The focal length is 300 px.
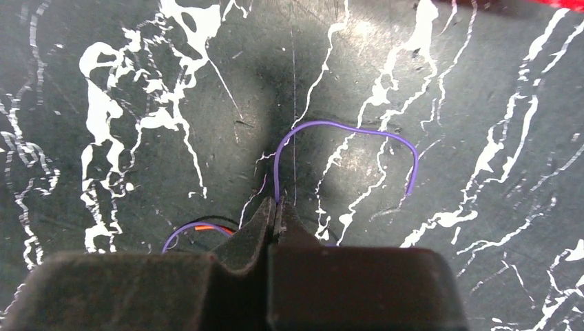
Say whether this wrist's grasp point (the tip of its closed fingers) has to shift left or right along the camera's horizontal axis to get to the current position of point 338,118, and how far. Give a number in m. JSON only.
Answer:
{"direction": "right", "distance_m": 0.031}

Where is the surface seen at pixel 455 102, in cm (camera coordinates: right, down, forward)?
(7.8, -3.2, 14.2)

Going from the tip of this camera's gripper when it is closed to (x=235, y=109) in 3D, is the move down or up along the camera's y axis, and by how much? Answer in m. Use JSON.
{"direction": "up", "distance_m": 0.047}

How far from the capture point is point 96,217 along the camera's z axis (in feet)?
0.58

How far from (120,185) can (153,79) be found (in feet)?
0.21

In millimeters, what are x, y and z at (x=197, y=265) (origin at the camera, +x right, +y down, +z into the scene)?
(-11, 11, 33)

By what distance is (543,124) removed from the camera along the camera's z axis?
0.14 meters

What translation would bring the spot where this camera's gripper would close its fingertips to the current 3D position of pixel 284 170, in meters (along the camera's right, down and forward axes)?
(0.003, -0.016, 0.010)

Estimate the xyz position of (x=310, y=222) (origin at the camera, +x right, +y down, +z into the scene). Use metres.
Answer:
(0.010, 0.030, 0.170)

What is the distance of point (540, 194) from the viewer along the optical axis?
0.517 feet

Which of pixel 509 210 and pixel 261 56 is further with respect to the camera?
pixel 509 210

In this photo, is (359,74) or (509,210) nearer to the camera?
(359,74)

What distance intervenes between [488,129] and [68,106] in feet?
0.70

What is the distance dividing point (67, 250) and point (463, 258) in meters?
0.24

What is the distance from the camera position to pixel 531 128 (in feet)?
0.48

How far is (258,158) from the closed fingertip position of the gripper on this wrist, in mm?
26

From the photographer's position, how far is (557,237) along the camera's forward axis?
6.56 inches

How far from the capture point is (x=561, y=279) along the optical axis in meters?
0.18

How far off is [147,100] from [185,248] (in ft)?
0.29

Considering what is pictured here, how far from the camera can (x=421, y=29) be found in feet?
0.43

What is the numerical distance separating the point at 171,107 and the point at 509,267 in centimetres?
21.2

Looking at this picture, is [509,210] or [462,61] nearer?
[462,61]

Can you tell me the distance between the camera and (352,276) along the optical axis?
32 mm

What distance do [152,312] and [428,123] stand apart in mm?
147

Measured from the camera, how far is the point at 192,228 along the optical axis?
0.575 feet
